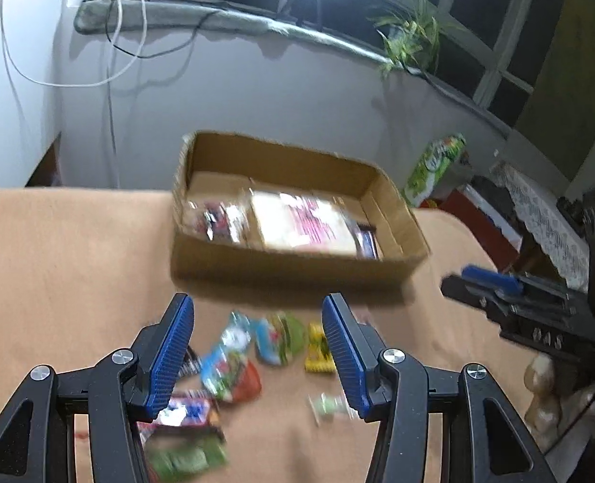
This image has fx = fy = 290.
Of the surface at (391,362) and the surface at (18,176), nearest the camera position is the surface at (391,362).
The surface at (494,135) has a depth from the camera of 99 centimetres.
Along the camera's viewing axis, the surface at (202,409) is 16 centimetres out.
Looking through the camera, the surface at (244,372) is about 20 centimetres away.
